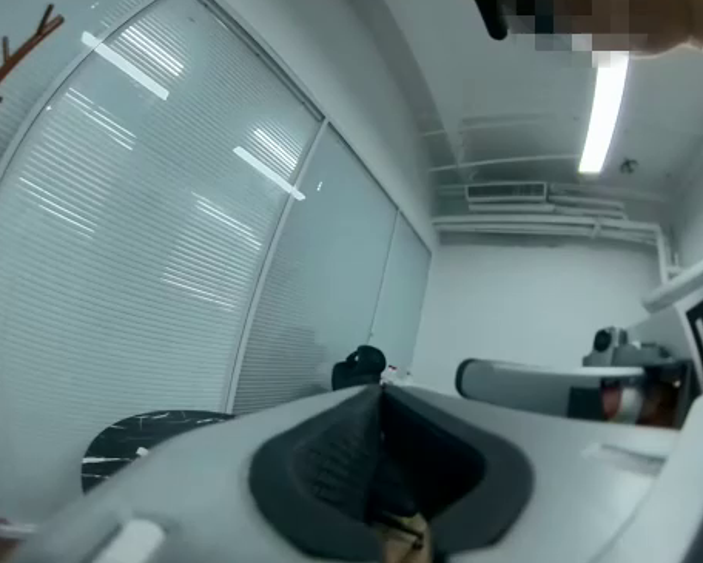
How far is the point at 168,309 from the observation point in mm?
800

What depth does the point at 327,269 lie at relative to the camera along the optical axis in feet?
4.801

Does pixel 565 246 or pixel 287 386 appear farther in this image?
pixel 565 246

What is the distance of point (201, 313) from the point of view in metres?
0.905

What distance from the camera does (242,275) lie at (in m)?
1.041

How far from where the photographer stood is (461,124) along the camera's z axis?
75.89 inches

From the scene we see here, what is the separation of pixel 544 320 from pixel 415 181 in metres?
2.192

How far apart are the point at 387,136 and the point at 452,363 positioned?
2.490 meters

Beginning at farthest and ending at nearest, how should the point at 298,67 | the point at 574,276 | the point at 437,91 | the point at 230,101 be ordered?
the point at 574,276 > the point at 437,91 > the point at 298,67 > the point at 230,101

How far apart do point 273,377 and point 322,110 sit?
1579mm

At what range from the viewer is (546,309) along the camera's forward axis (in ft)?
7.221

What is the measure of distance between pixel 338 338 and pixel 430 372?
154.1 centimetres

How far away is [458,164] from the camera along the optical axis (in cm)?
222.8

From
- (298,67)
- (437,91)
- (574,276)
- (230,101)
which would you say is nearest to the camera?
(230,101)

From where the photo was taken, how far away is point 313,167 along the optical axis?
1.283m

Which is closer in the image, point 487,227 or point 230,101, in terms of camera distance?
point 230,101

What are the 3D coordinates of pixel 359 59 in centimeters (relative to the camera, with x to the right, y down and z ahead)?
(3.8, -175.9, 141.2)

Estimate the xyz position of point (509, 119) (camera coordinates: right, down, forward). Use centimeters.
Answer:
(150.3, -156.9, 167.1)

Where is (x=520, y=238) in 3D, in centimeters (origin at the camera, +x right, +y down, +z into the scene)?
(225.1, -57.4, 263.5)

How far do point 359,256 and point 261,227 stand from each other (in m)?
0.820

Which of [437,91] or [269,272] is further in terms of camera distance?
[437,91]

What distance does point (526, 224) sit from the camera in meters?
2.236

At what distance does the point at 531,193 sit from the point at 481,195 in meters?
0.541
